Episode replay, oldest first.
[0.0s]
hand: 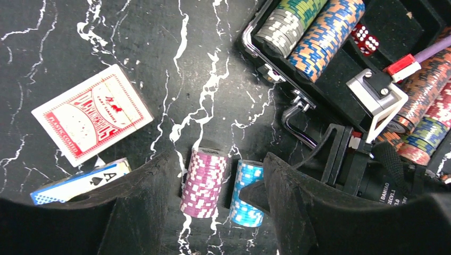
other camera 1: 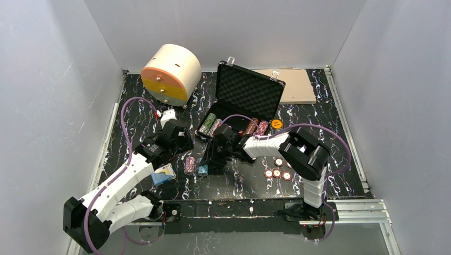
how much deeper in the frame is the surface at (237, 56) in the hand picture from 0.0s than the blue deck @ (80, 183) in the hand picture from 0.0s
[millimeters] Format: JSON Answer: {"result_mm": 39}
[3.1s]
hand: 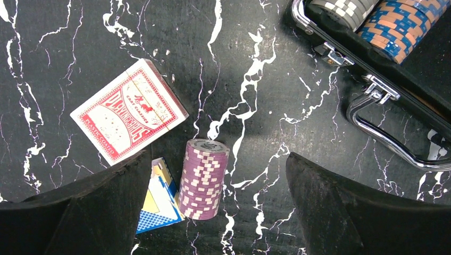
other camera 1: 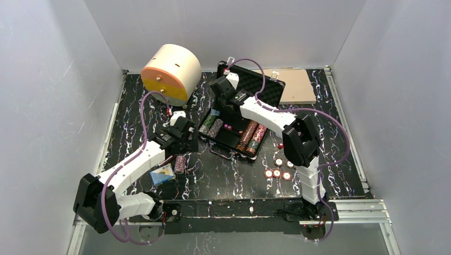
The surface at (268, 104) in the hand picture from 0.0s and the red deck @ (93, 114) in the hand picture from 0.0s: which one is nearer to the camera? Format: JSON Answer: {"result": "red deck @ (93, 114) in the hand picture from 0.0s"}
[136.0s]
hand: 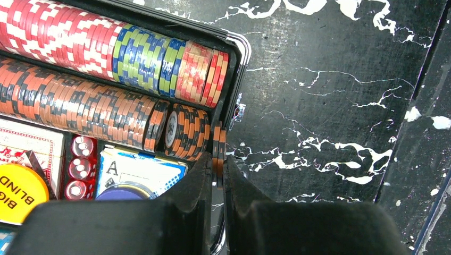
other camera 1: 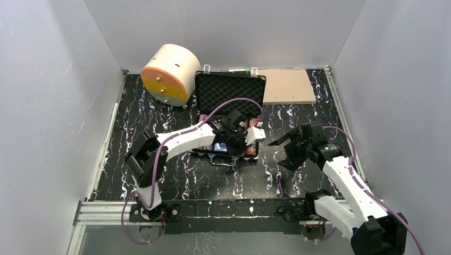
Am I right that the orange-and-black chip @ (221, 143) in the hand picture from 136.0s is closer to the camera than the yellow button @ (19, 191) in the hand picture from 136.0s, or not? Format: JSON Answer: {"result": true}
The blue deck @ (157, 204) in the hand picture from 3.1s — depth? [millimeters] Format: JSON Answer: {"result_mm": 227}
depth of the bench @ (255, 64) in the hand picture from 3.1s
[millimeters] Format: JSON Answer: {"result_mm": 212}
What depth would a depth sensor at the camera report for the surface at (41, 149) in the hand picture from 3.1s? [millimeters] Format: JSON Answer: {"result_mm": 244}
